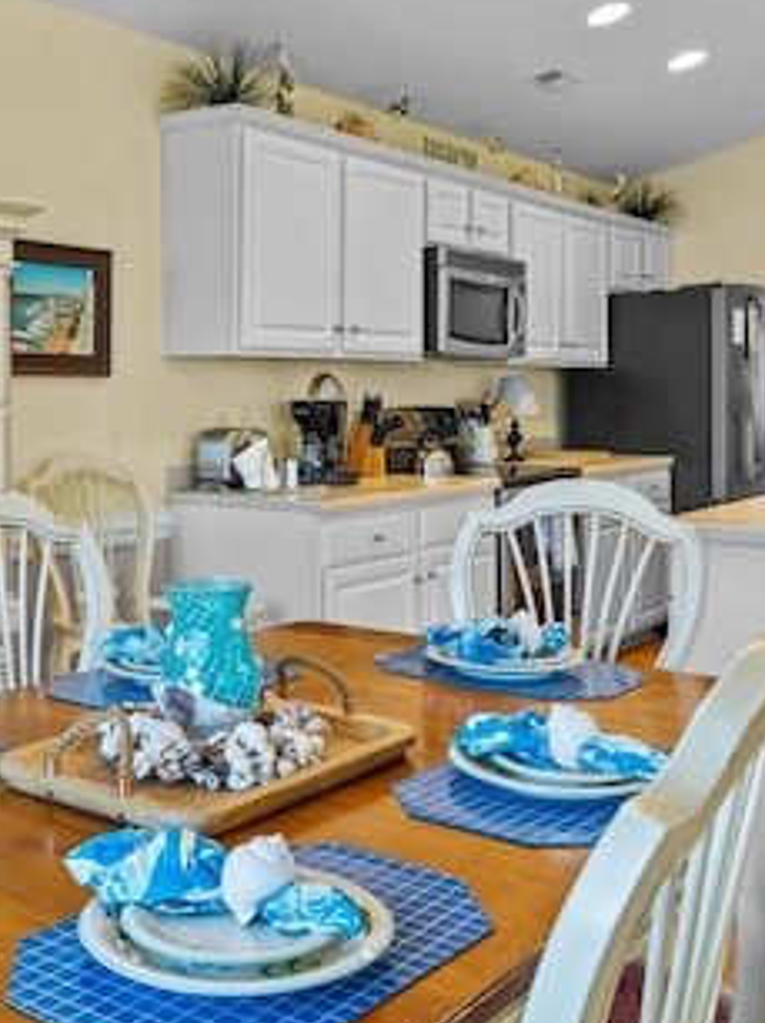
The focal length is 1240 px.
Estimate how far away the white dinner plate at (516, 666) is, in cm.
193.6
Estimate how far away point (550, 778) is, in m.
1.40
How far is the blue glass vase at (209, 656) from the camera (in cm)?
152.2
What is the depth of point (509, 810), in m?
1.37
